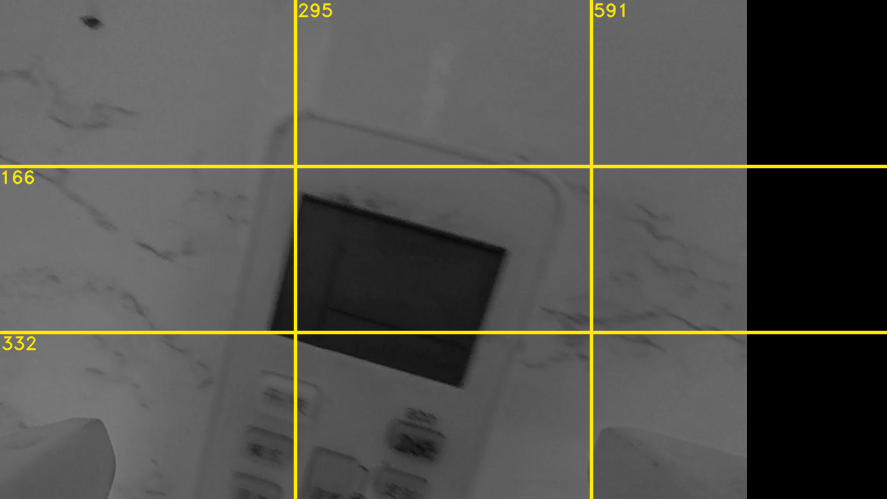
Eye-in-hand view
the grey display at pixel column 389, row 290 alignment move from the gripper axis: right: 6 millimeters and up: 30 millimeters
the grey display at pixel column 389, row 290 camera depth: 88 millimeters
